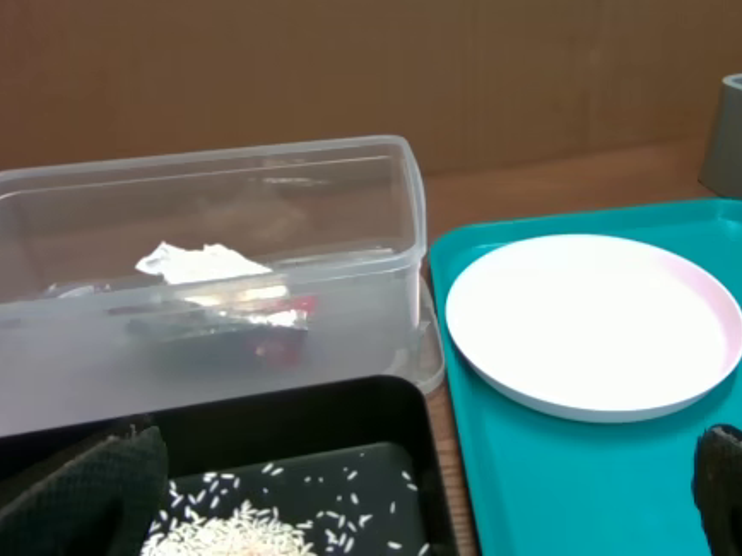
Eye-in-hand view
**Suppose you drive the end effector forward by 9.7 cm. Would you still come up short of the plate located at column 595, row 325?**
Yep

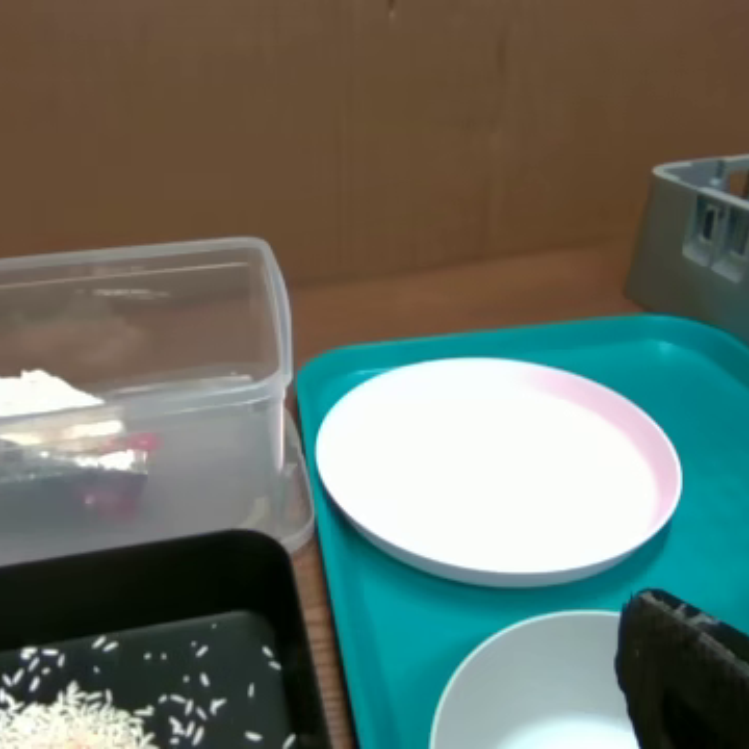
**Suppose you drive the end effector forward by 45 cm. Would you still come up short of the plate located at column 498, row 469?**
Nope

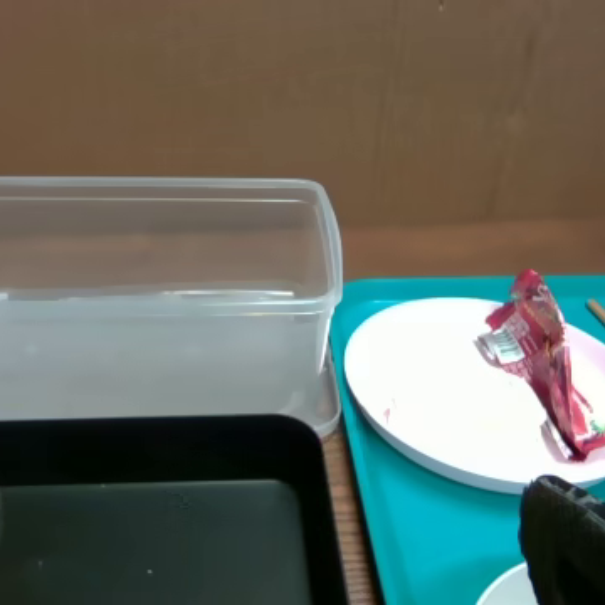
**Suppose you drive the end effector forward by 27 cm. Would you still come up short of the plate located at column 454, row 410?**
Nope

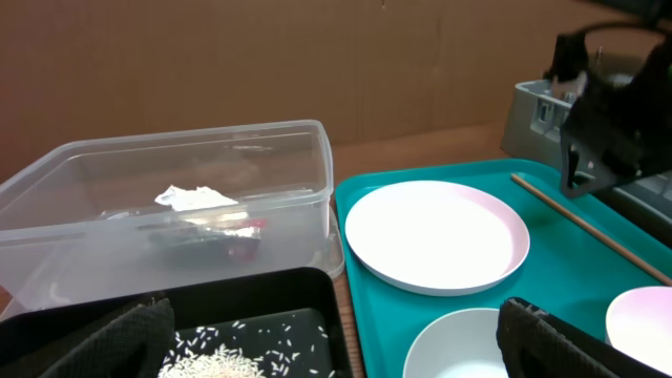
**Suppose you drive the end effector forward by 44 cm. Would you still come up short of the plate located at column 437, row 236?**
Nope

